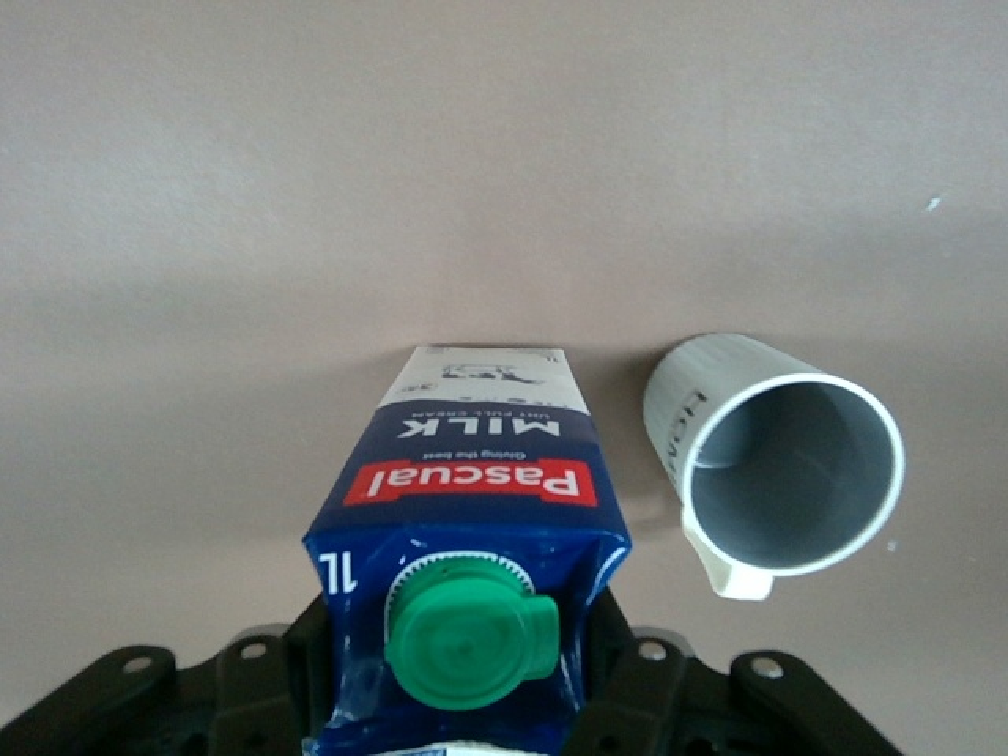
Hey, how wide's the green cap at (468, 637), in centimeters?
3.4
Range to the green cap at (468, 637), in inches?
4.6
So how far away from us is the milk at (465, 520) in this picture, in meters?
0.124
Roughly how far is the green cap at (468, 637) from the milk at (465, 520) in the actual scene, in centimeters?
2.2
